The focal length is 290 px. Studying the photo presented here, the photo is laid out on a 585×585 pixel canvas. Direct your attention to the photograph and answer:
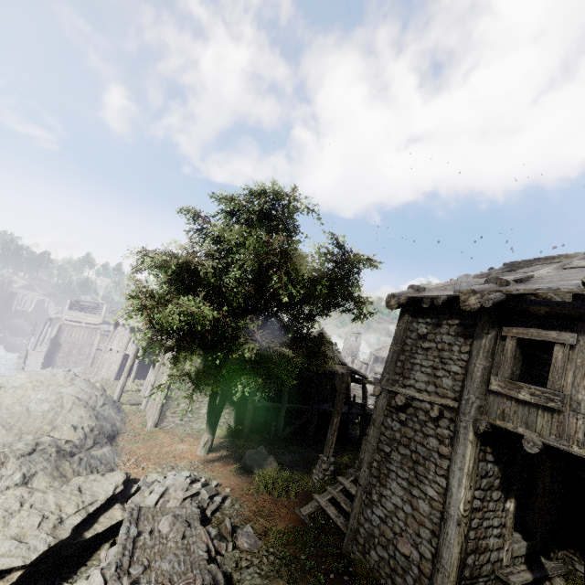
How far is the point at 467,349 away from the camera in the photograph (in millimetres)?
7488

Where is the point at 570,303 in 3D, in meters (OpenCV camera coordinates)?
(5.75, 0.22, 6.05)

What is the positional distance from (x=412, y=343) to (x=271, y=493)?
799 centimetres

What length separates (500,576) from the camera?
657 centimetres

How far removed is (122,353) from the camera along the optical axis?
3022 cm

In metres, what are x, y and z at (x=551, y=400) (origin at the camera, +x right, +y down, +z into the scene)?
(5.09, 2.13, 5.74)

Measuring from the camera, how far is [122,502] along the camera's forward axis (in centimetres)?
938

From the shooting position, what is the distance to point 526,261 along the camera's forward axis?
11.4 metres

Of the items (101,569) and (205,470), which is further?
(205,470)

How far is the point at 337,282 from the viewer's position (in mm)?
12398

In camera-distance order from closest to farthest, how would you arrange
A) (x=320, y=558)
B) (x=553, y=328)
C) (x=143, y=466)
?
(x=553, y=328)
(x=320, y=558)
(x=143, y=466)

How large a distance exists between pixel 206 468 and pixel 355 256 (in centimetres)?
1149

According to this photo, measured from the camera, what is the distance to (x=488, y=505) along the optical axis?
6777mm

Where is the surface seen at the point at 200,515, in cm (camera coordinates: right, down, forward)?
(-278, 673, 884)

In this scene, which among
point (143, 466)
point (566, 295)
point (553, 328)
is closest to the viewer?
point (553, 328)

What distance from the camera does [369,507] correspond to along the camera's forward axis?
26.9 feet

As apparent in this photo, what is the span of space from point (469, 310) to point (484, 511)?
15.1 ft

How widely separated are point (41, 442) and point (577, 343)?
15.9m

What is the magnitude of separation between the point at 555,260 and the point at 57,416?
22298mm

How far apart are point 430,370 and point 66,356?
1919 inches

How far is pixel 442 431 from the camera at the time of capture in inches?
283

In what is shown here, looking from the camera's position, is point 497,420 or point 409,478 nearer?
point 497,420

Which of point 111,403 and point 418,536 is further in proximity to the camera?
point 111,403
